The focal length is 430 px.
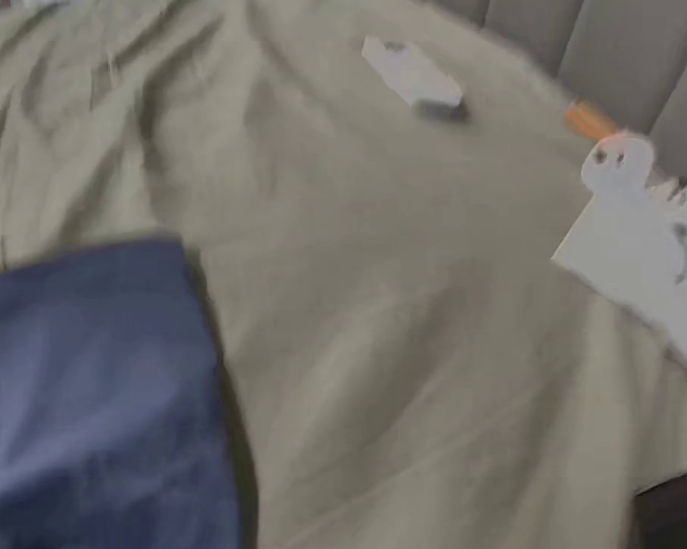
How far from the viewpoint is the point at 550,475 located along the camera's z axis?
0.132 meters

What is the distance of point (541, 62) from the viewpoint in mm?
468

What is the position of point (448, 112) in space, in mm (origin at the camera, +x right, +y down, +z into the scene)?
(76, -113, 288)

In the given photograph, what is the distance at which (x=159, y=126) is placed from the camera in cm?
20.9

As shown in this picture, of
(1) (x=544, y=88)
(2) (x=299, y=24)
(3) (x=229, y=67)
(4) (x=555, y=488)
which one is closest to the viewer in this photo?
(4) (x=555, y=488)

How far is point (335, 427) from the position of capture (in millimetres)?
123

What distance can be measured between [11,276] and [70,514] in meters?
0.092

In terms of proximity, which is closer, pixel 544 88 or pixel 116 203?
pixel 116 203

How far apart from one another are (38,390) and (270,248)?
0.099 meters

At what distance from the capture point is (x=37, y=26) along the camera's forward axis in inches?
12.43

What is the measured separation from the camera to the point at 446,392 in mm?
141

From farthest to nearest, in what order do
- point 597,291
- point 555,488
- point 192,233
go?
point 597,291
point 192,233
point 555,488

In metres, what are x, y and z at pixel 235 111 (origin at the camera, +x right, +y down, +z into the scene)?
(-0.055, -0.093, 0.229)

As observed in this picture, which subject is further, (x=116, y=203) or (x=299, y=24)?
(x=299, y=24)

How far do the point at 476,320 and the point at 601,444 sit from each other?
0.232 feet

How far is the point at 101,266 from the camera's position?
0.138 m

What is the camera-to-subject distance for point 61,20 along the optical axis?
0.326m

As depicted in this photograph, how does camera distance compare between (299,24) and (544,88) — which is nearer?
(299,24)

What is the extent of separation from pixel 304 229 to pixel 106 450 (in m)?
0.114

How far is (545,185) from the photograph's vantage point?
0.849ft

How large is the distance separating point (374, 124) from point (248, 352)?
0.169 meters

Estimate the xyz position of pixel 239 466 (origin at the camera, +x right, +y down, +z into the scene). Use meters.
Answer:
(-0.028, 0.053, 0.109)

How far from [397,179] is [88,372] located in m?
0.166
